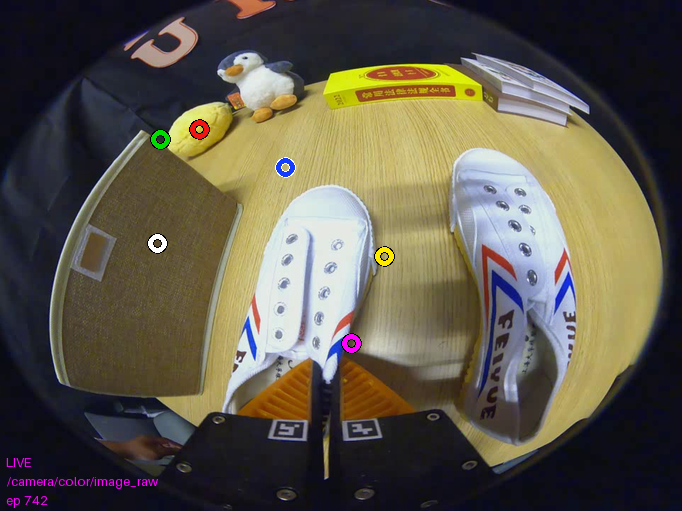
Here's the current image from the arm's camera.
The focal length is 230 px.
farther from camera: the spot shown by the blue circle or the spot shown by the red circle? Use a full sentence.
For the spot shown by the blue circle versus the spot shown by the red circle, the deeper object is the spot shown by the red circle.

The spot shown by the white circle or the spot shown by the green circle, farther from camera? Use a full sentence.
Comparing the spot shown by the white circle with the spot shown by the green circle, the object at greater depth is the spot shown by the green circle.

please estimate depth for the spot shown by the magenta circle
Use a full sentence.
From the lens, the spot shown by the magenta circle is about 6.5 in away.

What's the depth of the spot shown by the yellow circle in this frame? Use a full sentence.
Measured from the camera, the spot shown by the yellow circle is 7.4 in away.

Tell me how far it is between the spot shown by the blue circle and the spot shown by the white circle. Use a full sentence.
The spot shown by the blue circle and the spot shown by the white circle sit about 7.9 in from each other.

